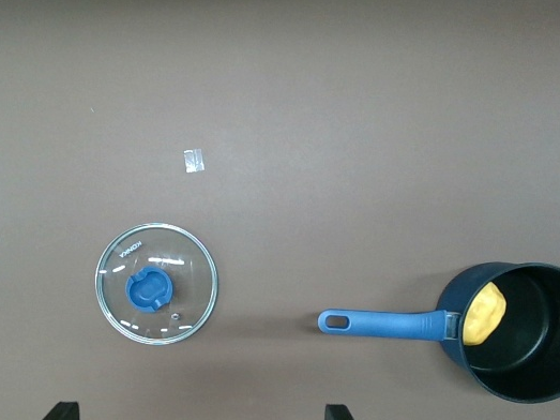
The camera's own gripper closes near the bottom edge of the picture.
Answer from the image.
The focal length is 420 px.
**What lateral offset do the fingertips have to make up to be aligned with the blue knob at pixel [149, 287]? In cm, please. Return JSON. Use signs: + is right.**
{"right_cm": -10}

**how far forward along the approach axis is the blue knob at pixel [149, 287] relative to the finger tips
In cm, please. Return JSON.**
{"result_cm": 39}

